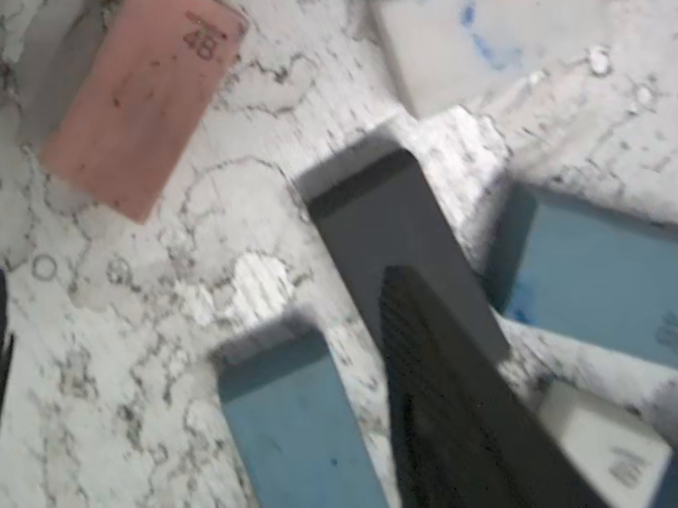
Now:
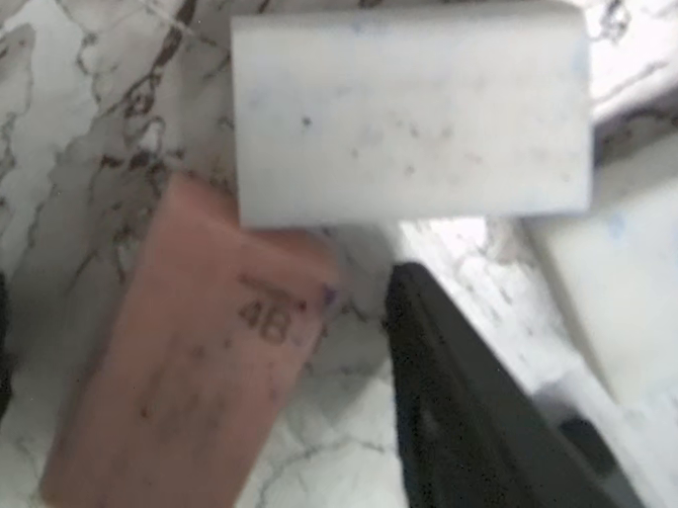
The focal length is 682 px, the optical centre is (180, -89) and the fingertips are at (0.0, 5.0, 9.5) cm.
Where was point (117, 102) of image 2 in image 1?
out of view
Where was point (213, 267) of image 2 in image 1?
[169, 5]
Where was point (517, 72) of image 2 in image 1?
out of view
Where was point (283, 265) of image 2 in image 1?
[214, 9]
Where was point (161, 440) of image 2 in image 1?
[126, 122]
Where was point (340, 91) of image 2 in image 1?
out of view
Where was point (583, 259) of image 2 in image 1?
[400, 19]
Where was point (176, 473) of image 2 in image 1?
[134, 144]
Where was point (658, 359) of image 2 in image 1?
[444, 89]
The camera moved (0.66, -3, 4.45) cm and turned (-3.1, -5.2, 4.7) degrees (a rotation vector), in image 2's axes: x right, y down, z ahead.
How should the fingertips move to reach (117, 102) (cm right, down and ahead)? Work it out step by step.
In image 1: out of view, so can't triangulate
Depth by eye ≈ 8.7 cm
Right of the camera = (x - centre x) × depth / focal length = (117 - 180) × 8.7 / 682 = -0.8 cm
Down from the camera = (y - centre y) × depth / focal length = (102 - (-89)) × 8.7 / 682 = 2.4 cm
From the fingertips = (right, down, depth) - fingertips = (-0.8, 2.4, 8.7) - (0.0, 5.0, 9.5) = (-0.8, -2.6, -0.8) cm
If I closed now, would that point be between the fingertips? no
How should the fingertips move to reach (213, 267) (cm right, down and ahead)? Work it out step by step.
In image 1: (169, 5)
Lens distortion: small
Without the rotation = (169, 5) rotated by (3.1, 5.2, -4.7) degrees = (237, -34)
Shift in y = -34 - 267 = -301 px
Pixels from centre = -34 - (-89) = 55 px
Depth = (focal length × move down - pixels from centre × move ahead) / shift = (682 × (-3) - 55 × 4.45) / (-301) = (-2046 - 244.75) / (-301) = -2290.75 / (-301) = 7.6 cm
Right of the camera ≈ 0.4 cm
Down from the camera ≈ 3.7 cm
From the fingertips = (right, down, depth) - fingertips = (0.4, 3.7, 7.6) - (0.0, 5.0, 9.5) = (0.4, -1.3, -1.9) cm
If I closed now, would that point be between the fingertips? no
